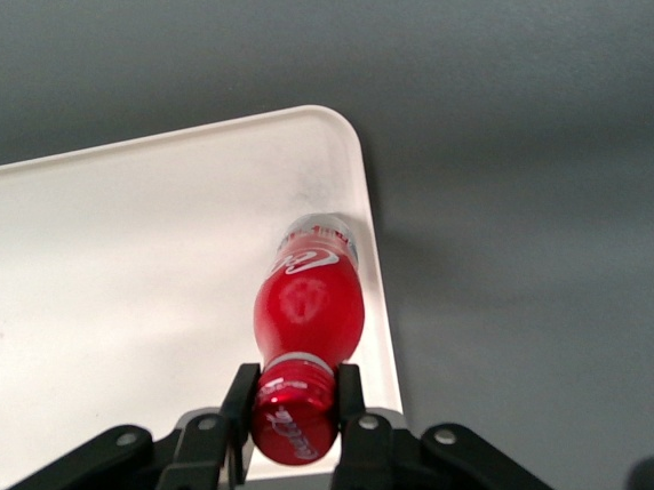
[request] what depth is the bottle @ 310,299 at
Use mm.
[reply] 178 mm.
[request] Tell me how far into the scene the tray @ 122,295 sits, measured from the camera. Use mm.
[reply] 331 mm.
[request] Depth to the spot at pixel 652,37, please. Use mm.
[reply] 284 mm.
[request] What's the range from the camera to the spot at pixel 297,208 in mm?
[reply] 313 mm.
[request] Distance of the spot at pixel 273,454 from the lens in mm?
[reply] 129 mm.
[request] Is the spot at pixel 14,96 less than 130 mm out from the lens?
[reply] No.
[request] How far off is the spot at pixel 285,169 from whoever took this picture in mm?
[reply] 310 mm.
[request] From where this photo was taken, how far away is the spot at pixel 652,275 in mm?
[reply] 304 mm.
